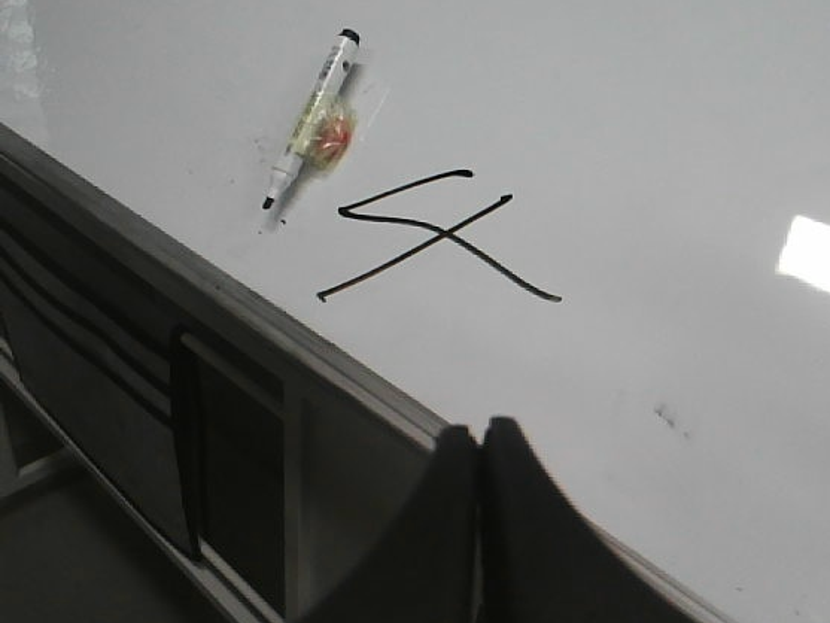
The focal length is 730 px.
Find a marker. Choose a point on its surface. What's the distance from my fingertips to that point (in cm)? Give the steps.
Where the fingertips would meet: pixel (487, 475), depth ~ 11.7 cm
Marker: pixel (336, 69), depth ~ 46.4 cm
Forward = object depth - fingertip depth = 46.4 - 11.7 = 34.7 cm
Right of the fingertips ~ -9.4 cm
Down from the fingertips ~ -16.4 cm
Total distance = sqrt(forward**2 + right**2 + down**2) = sqrt(34.7**2 + (-9.4)**2 + (-16.4)**2) = 39.5 cm
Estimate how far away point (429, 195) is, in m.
0.430
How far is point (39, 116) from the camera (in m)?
0.596
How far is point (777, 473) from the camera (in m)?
0.308
